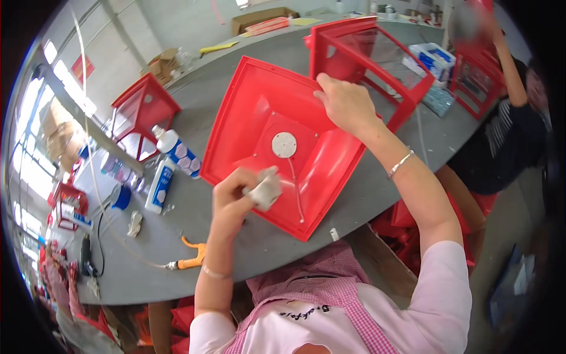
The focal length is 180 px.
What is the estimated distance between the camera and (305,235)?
0.370 metres

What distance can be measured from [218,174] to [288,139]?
0.637 feet

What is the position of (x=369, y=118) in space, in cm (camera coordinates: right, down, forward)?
(13.0, -8.7, 23.7)

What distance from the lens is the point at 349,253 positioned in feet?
1.607

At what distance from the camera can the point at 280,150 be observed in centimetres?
39.9

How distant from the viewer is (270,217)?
0.379 metres

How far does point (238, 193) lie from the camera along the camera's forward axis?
296 millimetres

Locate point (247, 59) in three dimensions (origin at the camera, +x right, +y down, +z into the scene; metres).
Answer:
(-0.071, -0.241, 0.310)

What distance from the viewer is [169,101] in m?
0.705

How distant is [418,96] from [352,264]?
0.475 meters

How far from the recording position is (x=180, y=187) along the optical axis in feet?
1.712

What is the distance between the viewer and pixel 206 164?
402mm

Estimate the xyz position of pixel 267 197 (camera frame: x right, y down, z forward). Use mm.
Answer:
(-22, 31, 269)

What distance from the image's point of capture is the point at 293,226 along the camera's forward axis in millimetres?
380

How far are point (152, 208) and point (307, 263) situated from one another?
0.541 m
